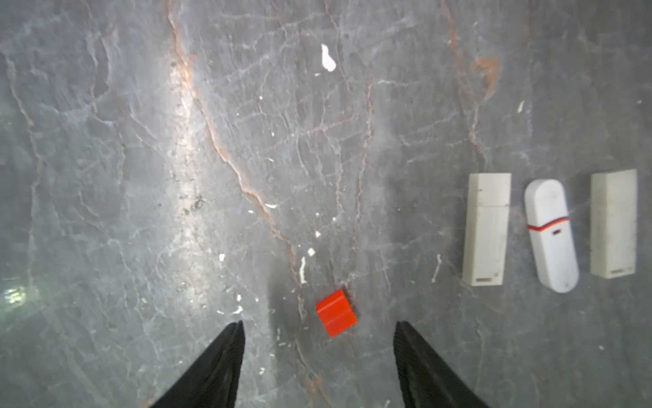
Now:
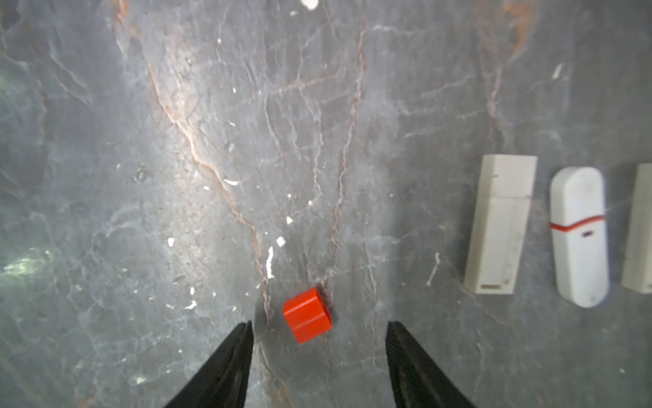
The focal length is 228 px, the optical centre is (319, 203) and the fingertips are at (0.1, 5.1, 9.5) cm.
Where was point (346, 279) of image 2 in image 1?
[366, 280]
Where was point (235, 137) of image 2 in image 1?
[274, 170]
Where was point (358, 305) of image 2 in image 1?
[376, 302]
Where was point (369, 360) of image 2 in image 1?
[387, 350]
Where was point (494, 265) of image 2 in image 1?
[485, 262]
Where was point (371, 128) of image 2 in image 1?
[380, 157]
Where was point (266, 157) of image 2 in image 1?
[298, 184]
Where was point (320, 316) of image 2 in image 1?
[345, 313]
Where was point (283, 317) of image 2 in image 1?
[316, 315]
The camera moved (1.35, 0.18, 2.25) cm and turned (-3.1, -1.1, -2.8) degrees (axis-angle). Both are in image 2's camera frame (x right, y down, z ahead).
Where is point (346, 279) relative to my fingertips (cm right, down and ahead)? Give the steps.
Match in image 1: (366, 280)
Lens distortion: small
With the camera's turn undone = (366, 280) rotated by (3.1, 1.1, 2.8) degrees = (366, 269)
Disparity in x = 366 - 346 = 20 px
Pixels from centre = 366 - 319 = 47 px
Depth = (focal length · move right - pixels from centre · move ahead) / disparity = (228 · 1.35 - 47 · 2.25) / 20 = (307.8 - 105.75) / 20 = 202.05 / 20 = 10.1 cm
Right of the camera ≈ 1.2 cm
Down from the camera ≈ 3.1 cm
Offset = (right, down, depth) - fingertips = (1.2, 3.1, 10.1) - (0.1, 5.1, 9.5) = (1.1, -2.0, 0.6) cm
Is that point where the fingertips would close? maybe
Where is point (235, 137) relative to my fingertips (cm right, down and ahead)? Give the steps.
Match in image 1: (274, 170)
Lens distortion: small
With the camera's turn undone = (274, 170) rotated by (3.1, 1.1, 2.8) degrees = (280, 155)
Disparity in x = 280 - 235 = 45 px
Pixels from centre = 280 - 319 = -39 px
Depth = (focal length · move right - pixels from centre · move ahead) / disparity = (228 · 1.35 - (-39) · 2.25) / 45 = (307.8 - (-87.75)) / 45 = 395.55 / 45 = 8.8 cm
Right of the camera ≈ -3.2 cm
Down from the camera ≈ -2.4 cm
Offset = (right, down, depth) - fingertips = (-3.2, -2.4, 8.8) - (0.1, 5.1, 9.5) = (-3.3, -7.5, -0.7) cm
Is that point where the fingertips would close? no
